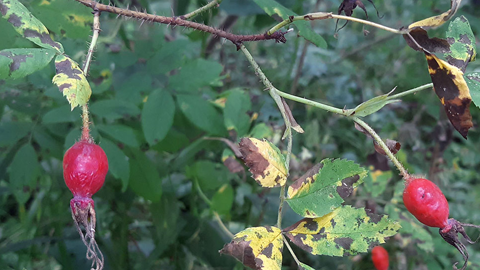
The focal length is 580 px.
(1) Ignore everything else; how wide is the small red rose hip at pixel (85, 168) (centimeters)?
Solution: 1.4 centimeters
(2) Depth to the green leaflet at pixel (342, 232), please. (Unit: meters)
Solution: 0.176 meters
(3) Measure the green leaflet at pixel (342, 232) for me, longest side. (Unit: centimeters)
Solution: 3.4 centimeters
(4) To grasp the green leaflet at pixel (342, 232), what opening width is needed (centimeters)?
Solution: 1.5 centimeters
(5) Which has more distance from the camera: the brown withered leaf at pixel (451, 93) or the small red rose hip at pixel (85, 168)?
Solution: the small red rose hip
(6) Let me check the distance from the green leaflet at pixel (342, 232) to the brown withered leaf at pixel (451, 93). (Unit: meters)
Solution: 0.053 meters
